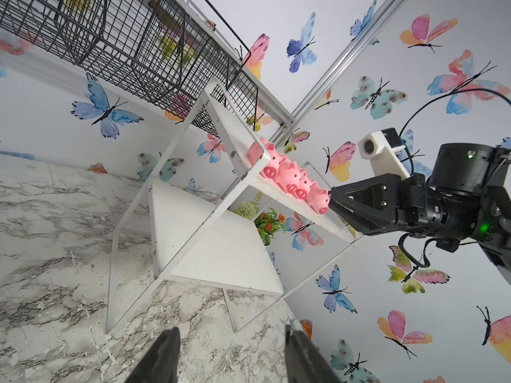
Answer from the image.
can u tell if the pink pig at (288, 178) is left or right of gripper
right
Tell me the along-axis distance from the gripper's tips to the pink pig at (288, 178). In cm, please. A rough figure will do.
18
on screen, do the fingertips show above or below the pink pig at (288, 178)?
below
